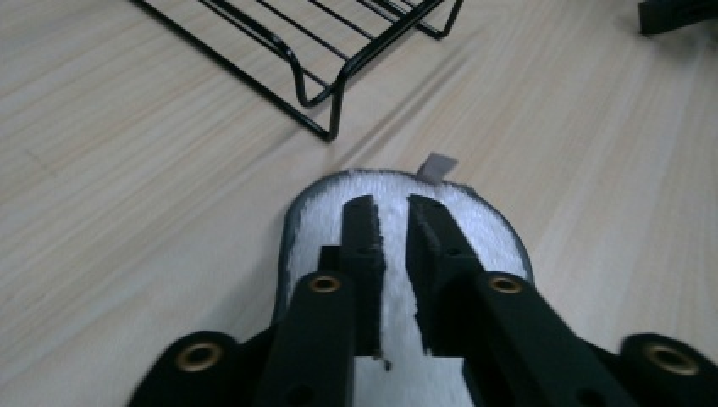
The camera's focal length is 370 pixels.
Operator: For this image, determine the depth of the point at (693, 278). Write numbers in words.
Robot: Seventeen centimetres
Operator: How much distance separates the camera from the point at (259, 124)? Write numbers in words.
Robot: Seventeen centimetres
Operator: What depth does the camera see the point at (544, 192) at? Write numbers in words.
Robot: Eighteen centimetres
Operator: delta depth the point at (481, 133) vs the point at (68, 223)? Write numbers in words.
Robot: Five centimetres
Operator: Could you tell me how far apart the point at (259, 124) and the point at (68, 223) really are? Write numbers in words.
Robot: Eight centimetres
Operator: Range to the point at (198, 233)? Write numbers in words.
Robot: Fourteen centimetres
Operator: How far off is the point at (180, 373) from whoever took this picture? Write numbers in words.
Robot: Five centimetres
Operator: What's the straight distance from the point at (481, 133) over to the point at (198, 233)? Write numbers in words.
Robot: Fourteen centimetres
